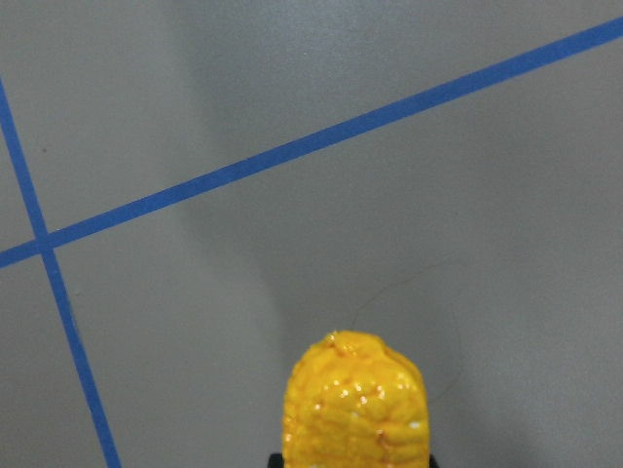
Which is nearest the camera out of the spot at pixel (321, 430) and the spot at pixel (466, 20)? The spot at pixel (321, 430)
How far into the scene is the spot at pixel (78, 14), counting from the camera? Roughly 28.3 centimeters
Please report the distance between the lens and the spot at pixel (227, 269). Roughly 27.6 centimeters
For this photo, is the spot at pixel (216, 442) or the spot at pixel (571, 190) closer to the camera? The spot at pixel (571, 190)
I'd like the distance from the camera to the spot at pixel (547, 171). Roughly 24.6 centimeters
what's the real distance the spot at pixel (216, 442) to the spot at pixel (466, 20) Roughly 29.0 centimeters
